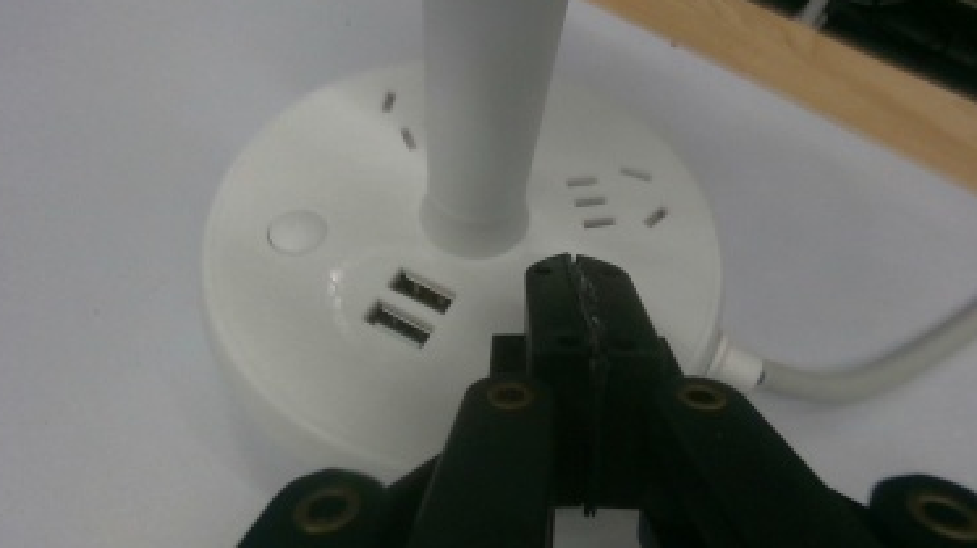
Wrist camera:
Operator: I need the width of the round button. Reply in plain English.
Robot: Just about 0.012 meters.
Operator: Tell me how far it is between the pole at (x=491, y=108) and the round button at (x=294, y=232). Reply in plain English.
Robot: Roughly 0.063 meters.
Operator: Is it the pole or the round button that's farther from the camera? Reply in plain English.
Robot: The round button lies farther out.
